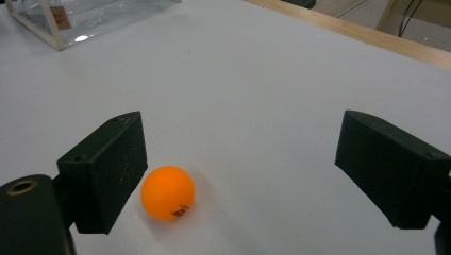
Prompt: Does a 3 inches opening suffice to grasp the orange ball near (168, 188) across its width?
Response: yes

